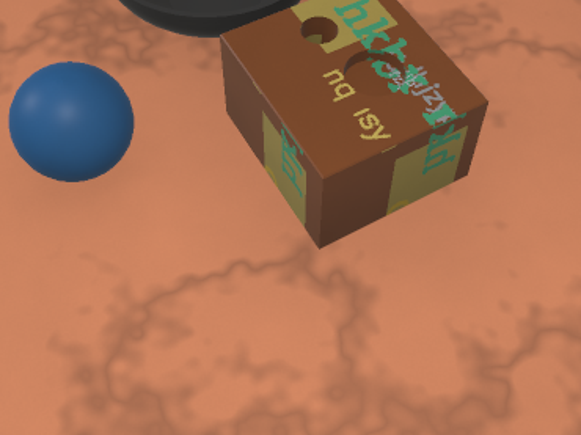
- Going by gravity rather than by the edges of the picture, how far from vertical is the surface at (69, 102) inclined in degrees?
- 67 degrees
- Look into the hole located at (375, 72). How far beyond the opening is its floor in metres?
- 0.005 meters
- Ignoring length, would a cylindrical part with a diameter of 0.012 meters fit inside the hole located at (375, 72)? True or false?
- True
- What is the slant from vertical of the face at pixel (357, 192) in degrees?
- 0 degrees
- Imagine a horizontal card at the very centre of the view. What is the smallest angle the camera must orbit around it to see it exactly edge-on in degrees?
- 58 degrees
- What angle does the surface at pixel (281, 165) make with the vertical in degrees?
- 0 degrees
